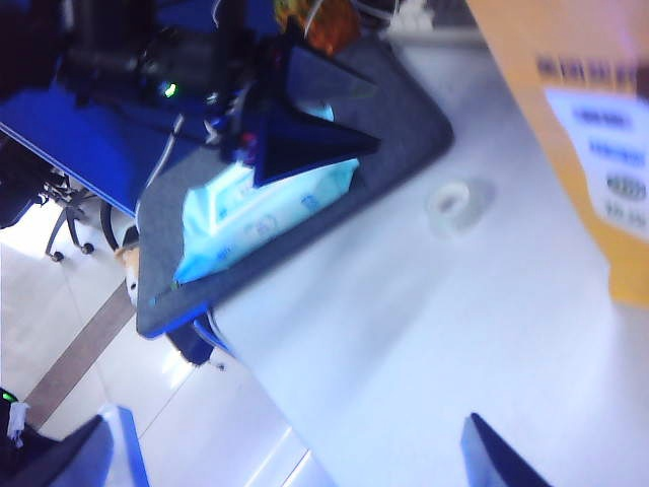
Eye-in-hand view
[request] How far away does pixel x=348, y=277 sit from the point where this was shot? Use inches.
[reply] In camera coordinates, pixel x=348, y=277 has a depth of 17.1 inches.
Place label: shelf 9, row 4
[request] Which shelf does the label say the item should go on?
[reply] The label says it should go on shelf 9.
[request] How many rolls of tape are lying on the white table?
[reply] There is one roll on the white table.
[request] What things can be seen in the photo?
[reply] Robot gripper, light-blue packet, dark grey mat, small white ring, yellow-orange package, white table, cables, chair base, tiled floor
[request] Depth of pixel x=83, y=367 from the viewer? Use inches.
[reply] The image puts pixel x=83, y=367 at a depth of 81.2 inches.
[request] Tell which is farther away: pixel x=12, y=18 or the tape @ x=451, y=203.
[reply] Between pixel x=12, y=18 and the tape @ x=451, y=203, the greater distance from the camera belongs to the tape @ x=451, y=203.
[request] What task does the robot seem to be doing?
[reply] A robot arm seems to be picking up or placing a light-blue packet on a dark grey mat.
